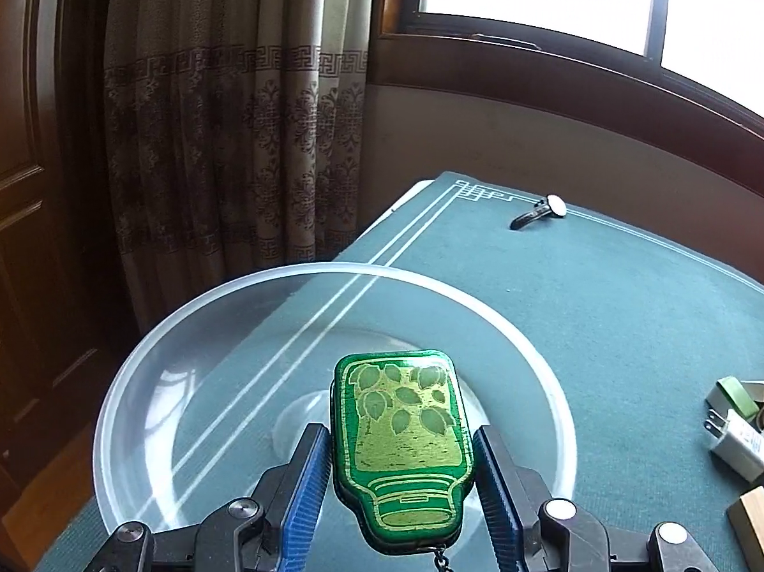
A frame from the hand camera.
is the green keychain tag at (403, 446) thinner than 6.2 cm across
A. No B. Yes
B
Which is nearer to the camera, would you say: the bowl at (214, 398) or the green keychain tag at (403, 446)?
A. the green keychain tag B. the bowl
A
